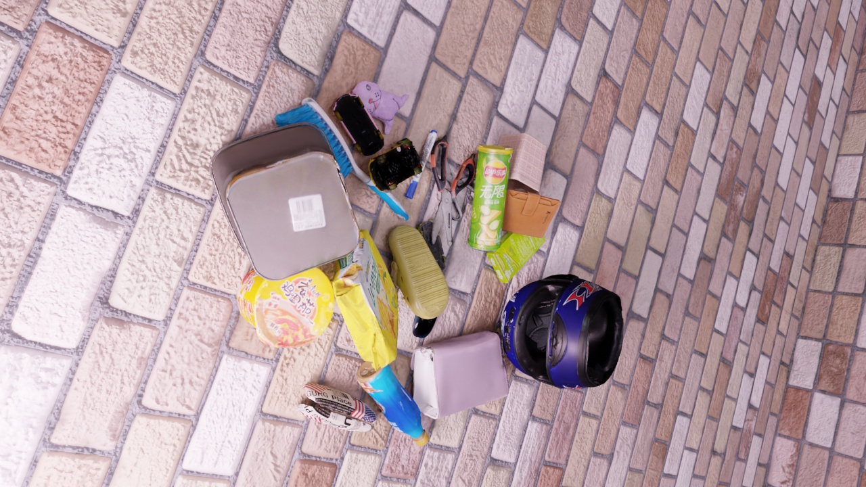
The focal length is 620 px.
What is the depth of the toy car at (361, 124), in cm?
111.2
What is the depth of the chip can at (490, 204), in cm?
129.1
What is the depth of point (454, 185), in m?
1.278
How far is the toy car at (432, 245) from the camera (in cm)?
124.8
